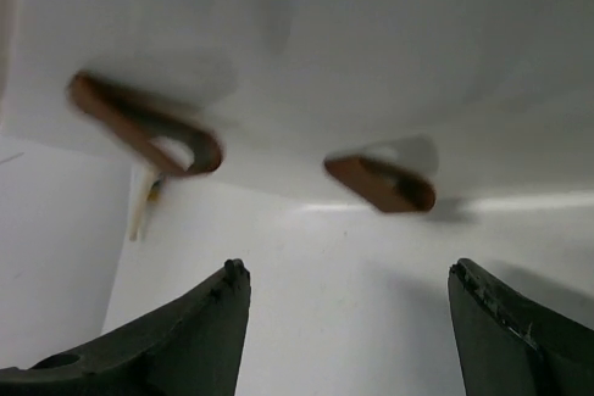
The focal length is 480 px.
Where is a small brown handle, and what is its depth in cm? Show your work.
Location: (120, 106)
Edges: (70, 84), (215, 169)
Apparent size = sqrt((215 - 70)^2 + (169 - 84)^2) = 168 px
True size: about 3.8 cm
Depth = focal length * true size / apparent size = 480 * 3.8 / 168 = 10.9 cm
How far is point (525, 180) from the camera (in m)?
0.154
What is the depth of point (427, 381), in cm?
18.4
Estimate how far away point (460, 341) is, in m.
0.134
